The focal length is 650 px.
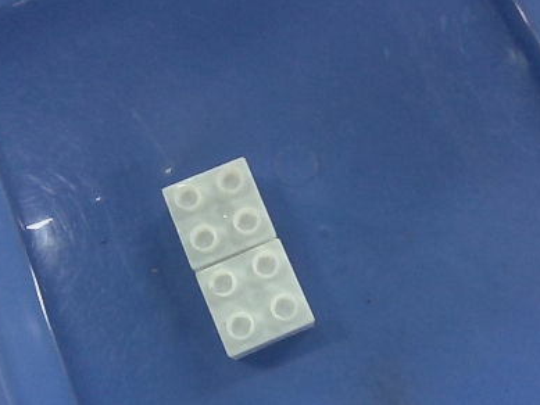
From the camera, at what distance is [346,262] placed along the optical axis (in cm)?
24.2

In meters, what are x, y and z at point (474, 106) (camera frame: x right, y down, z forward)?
(0.080, -0.038, 0.257)

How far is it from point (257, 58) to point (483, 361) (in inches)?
5.78

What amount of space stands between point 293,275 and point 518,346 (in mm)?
86

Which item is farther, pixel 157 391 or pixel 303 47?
pixel 303 47

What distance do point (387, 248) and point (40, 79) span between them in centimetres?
15.7

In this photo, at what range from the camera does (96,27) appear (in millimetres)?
276

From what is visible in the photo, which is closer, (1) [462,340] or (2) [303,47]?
(1) [462,340]

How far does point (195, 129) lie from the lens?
261mm

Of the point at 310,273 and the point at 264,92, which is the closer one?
the point at 310,273

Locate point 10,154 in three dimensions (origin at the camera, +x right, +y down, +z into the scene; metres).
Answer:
(-0.104, -0.019, 0.262)

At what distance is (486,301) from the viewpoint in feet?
0.771

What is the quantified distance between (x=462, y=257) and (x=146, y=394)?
5.03 inches

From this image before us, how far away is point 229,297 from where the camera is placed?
0.221 m

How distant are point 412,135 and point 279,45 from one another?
0.066 meters

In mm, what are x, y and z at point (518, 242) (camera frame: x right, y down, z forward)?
(93, 15, 241)

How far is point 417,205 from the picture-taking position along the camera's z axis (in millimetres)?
247

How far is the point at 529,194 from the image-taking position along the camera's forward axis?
0.246m

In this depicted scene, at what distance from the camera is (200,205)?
0.759 ft

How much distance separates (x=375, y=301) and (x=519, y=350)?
54 mm

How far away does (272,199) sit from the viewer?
0.824 ft
